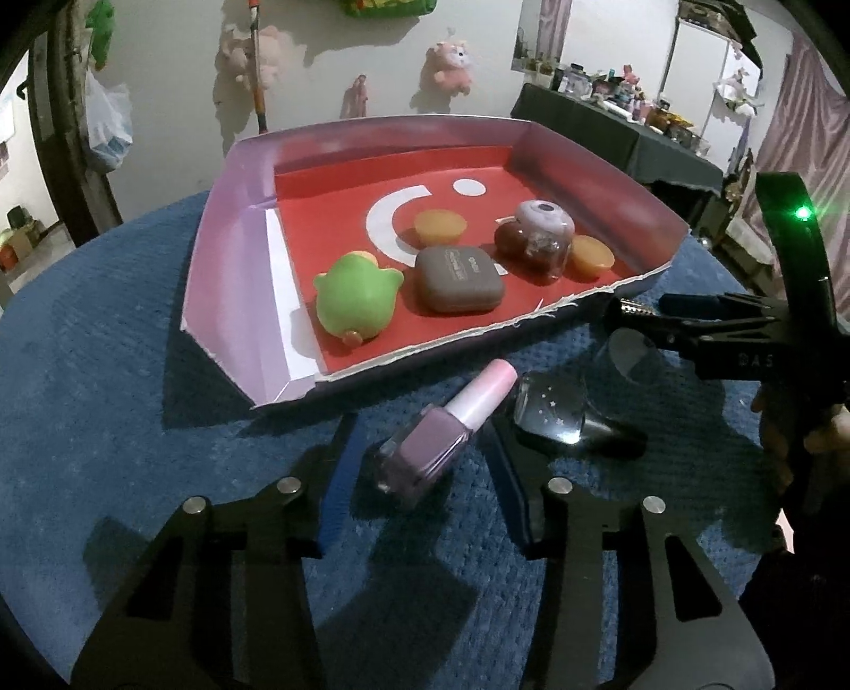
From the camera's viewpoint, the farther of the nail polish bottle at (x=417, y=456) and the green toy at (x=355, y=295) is the green toy.
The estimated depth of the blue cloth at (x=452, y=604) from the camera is 9.8 centimeters.
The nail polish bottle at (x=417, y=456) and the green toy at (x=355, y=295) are 8.0 centimeters apart.
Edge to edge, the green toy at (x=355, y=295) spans 4.3 centimeters.
